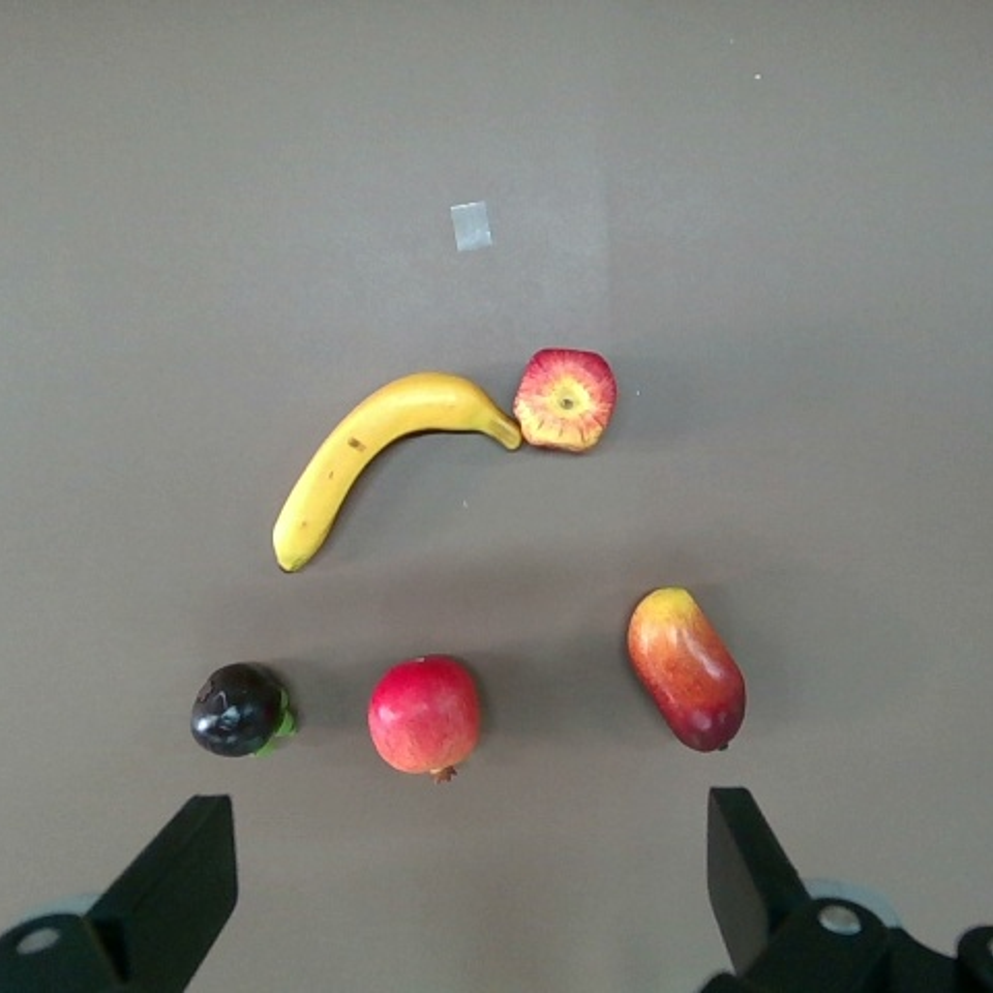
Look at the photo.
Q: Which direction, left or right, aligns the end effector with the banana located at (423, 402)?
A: I'd say left.
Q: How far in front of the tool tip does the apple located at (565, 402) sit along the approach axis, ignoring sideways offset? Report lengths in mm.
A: 345 mm.
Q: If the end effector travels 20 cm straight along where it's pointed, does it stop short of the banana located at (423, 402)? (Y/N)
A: Y.
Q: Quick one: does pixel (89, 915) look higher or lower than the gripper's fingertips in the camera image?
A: In the camera image, pixel (89, 915) appears lower than the gripper's fingertips.
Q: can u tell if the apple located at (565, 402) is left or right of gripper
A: The apple located at (565, 402)? right.
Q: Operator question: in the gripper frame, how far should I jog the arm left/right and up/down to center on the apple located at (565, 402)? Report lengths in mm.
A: Move the gripper 33 mm right and 96 mm up.
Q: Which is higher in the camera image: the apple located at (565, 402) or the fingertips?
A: The apple located at (565, 402) is higher in the camera image.
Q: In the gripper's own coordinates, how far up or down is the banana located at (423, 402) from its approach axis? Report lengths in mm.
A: Move the gripper 97 mm up.
